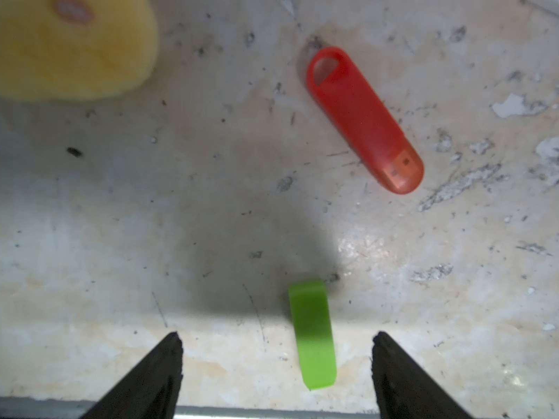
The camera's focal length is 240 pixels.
### is the yellow plush chick on the gripper's right side
Nope

### displacement to the green plastic stick located at 307,294, fingertip origin, gripper axes
Give it in centimetres. Number only. Count right and down and forward as positive.
1.0, -0.4, 2.0

### find the forward offset of the yellow plush chick from the fingertips along the gripper's pointing direction
Give it in centimetres. Number only.
1.7

### wrist cam says up or down from the gripper's centerline for the yellow plush chick?
up

